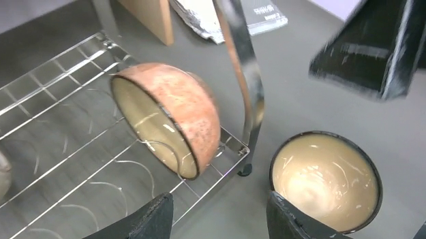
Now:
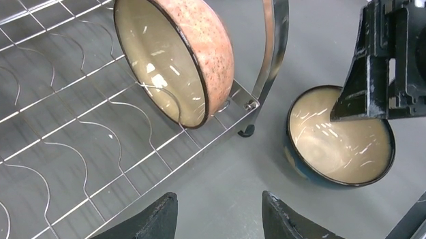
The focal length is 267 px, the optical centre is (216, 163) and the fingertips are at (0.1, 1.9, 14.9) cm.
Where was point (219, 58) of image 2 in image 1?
[201, 123]
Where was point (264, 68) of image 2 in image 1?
[248, 119]
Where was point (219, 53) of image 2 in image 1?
[201, 118]
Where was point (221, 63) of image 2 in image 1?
[204, 126]
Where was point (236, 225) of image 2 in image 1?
out of view
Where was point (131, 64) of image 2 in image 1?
[132, 125]
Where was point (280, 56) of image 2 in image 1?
[261, 104]
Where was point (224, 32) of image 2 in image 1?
[206, 97]
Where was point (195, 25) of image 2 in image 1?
[176, 100]
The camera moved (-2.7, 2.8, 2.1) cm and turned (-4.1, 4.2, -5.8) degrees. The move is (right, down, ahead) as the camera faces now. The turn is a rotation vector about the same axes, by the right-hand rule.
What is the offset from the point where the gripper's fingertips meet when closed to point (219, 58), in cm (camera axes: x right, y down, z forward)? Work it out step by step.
Match in image 1: (201, 123)
Lens distortion: small
With the camera's turn undone = (201, 123) rotated by (4.1, -4.2, 5.8) degrees = (186, 101)
Disparity in y = 101 − 58 = 43 px
Pixels from centre = 101 − 163 = -62 px
Depth = (focal length × move down − pixels from centre × move ahead) ÷ disparity = (267 × 2.8 − (-62) × 2.1) ÷ 43 = (747.6 − (-130.2)) ÷ 43 = 877.8 ÷ 43 = 20.4 cm
Right of the camera = (x − centre x) × depth ÷ focal length = (219 − 216) × 20.4 ÷ 267 = 0.2 cm
Down from the camera = (y − centre y) × depth ÷ focal length = (58 − 163) × 20.4 ÷ 267 = -8.0 cm
Offset = (right, down, depth) − fingertips = (0.2, -8.0, 20.4) − (0.1, 1.9, 14.9) = (0.1, -9.9, 5.5) cm
Between the fingers? no
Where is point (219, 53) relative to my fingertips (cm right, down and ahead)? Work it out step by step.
Match in image 1: (201, 118)
Lens distortion: small
With the camera's turn undone = (201, 118) rotated by (4.1, -4.2, 5.8) degrees = (187, 95)
Disparity in y = 95 − 53 = 42 px
Pixels from centre = 95 − 163 = -68 px
Depth = (focal length × move down − pixels from centre × move ahead) ÷ disparity = (267 × 2.8 − (-68) × 2.1) ÷ 42 = (747.6 − (-142.8)) ÷ 42 = 890.4 ÷ 42 = 21.2 cm
Right of the camera = (x − centre x) × depth ÷ focal length = (219 − 216) × 21.2 ÷ 267 = 0.2 cm
Down from the camera = (y − centre y) × depth ÷ focal length = (53 − 163) × 21.2 ÷ 267 = -8.7 cm
Offset = (right, down, depth) − fingertips = (0.2, -8.7, 21.2) − (0.1, 1.9, 14.9) = (0.1, -10.6, 6.3) cm
Between the fingers? no
